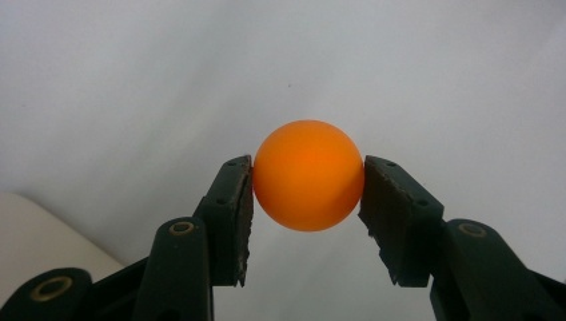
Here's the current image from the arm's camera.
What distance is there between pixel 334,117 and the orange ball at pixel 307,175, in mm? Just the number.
151

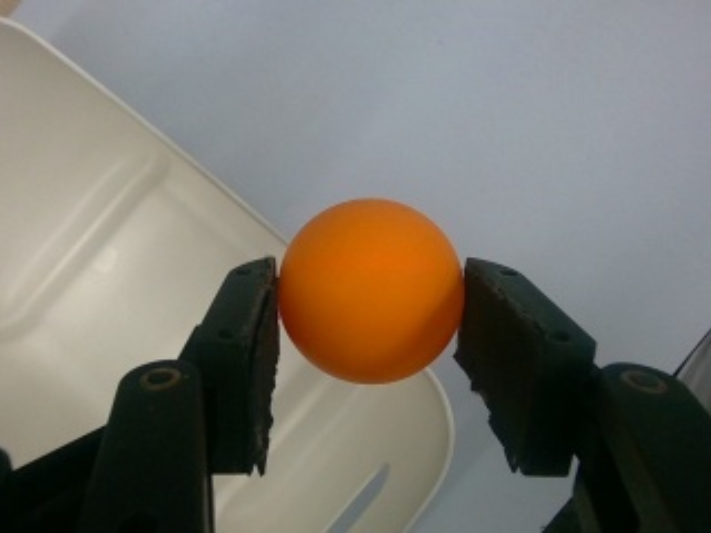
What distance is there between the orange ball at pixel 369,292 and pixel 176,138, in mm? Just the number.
297

